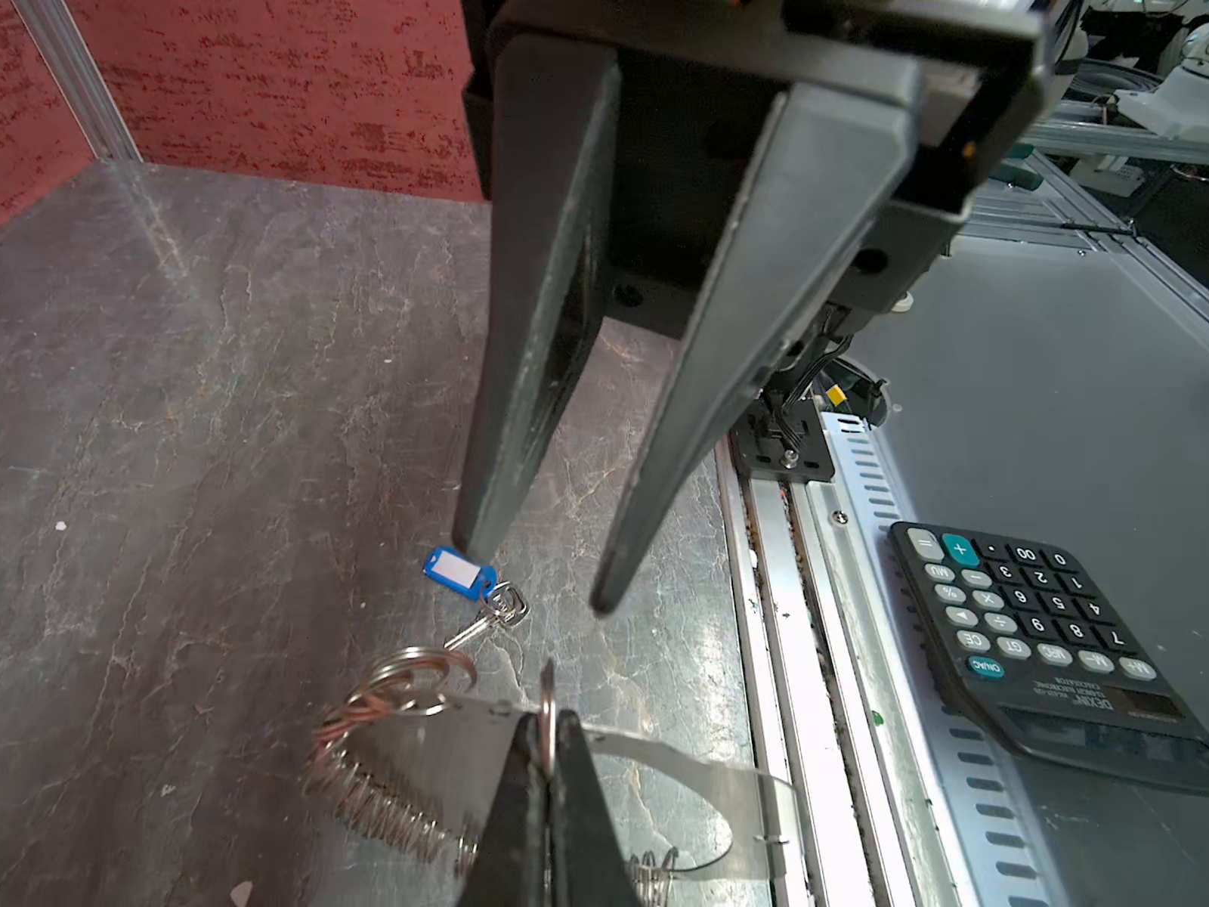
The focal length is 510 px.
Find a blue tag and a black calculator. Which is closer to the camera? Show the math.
Blue tag: pixel (440, 568), depth ≈ 31.5 cm
Black calculator: pixel (1044, 669), depth ≈ 27.0 cm
Compare the depths: 27.0 < 31.5
Answer: black calculator
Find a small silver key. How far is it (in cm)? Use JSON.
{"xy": [505, 609], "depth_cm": 30.3}
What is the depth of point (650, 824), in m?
0.24
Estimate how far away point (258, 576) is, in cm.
30.8
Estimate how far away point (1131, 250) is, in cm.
62.5
